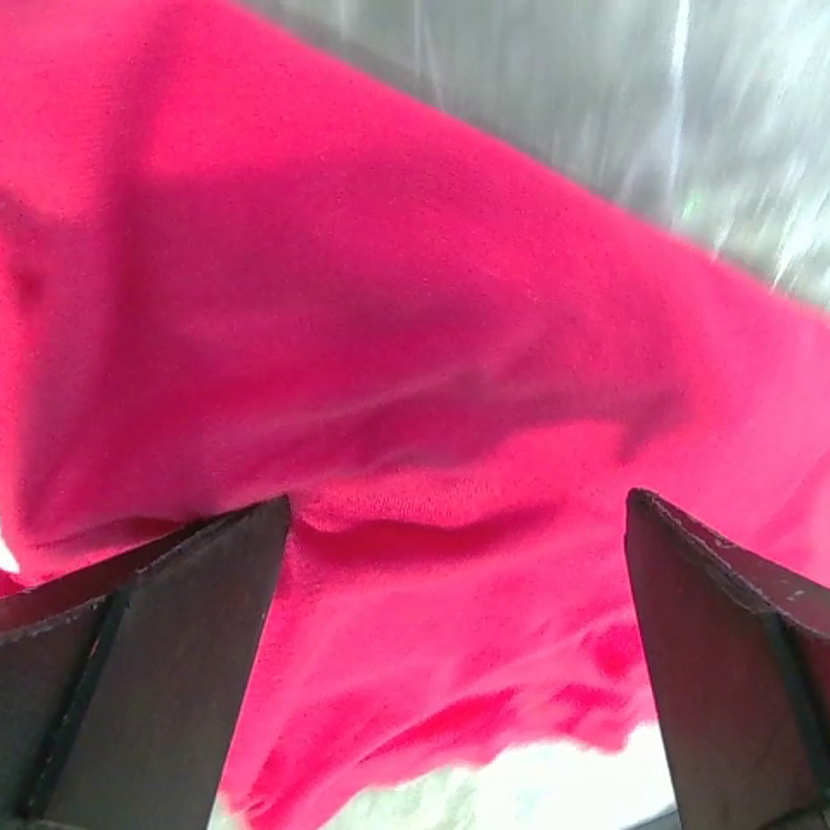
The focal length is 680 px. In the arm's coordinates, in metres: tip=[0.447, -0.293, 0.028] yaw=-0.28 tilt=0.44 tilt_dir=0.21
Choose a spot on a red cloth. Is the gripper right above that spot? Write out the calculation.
Red cloth: at (230, 277)
Going straight down, the gripper lands at: (439, 480)
Error right in the image: about -0.033 m
Error up in the image: about 0.054 m
Image right, in the arm's axes = (cos(yaw), sin(yaw)) = (cos(-0.28), sin(-0.28)) = (0.961, -0.276)
Image up, in the arm's axes = (-sin(yaw), cos(yaw)) = (0.276, 0.961)
Move = error right * image right + error up * image up = -0.033 * (0.961, -0.276) + 0.054 * (0.276, 0.961) = (-0.017, 0.061) m
New position = tip + move = (0.447, -0.293) + (-0.017, 0.061) = (0.430, -0.232) m
Distance to move = sqrt((-0.017)^2 + 0.061^2) = 0.063 m
Lined up (within 0.02 m)? 0.063 >= 0.02, so no
